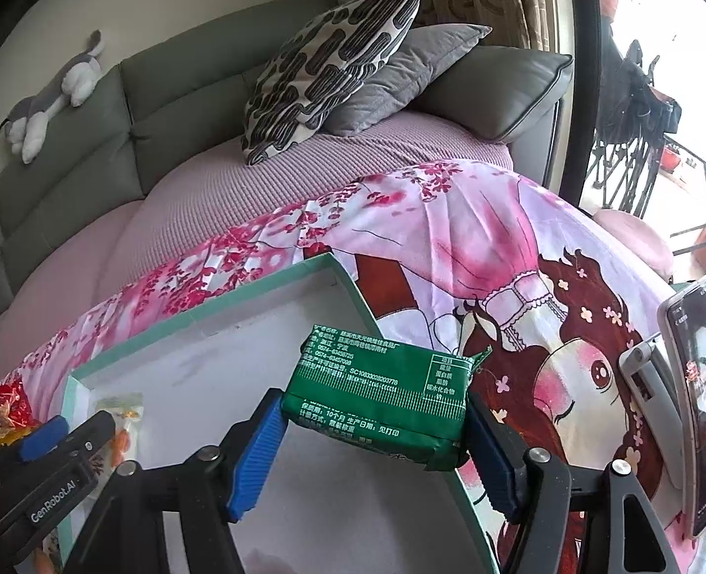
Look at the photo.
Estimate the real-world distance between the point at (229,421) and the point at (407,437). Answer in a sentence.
The segment joining the point at (229,421) and the point at (407,437) has a length of 5.2 inches.
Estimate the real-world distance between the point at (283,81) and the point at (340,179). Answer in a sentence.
The segment joining the point at (283,81) and the point at (340,179) has a length of 9.1 inches.
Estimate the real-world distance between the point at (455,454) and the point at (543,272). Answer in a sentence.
The segment joining the point at (455,454) and the point at (543,272) has a length of 7.2 inches.
